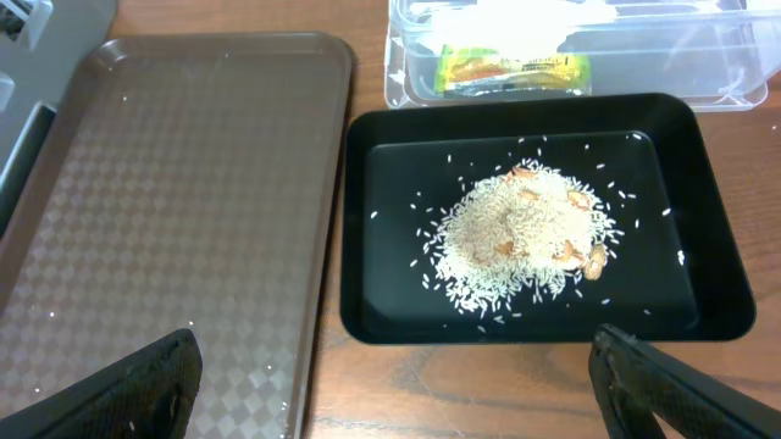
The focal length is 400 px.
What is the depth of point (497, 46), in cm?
33.9
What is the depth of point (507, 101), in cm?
31.6
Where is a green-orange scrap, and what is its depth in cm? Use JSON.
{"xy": [510, 71], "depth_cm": 33.9}
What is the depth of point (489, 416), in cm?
28.3
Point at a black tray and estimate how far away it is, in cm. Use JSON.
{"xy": [403, 171], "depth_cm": 35.1}
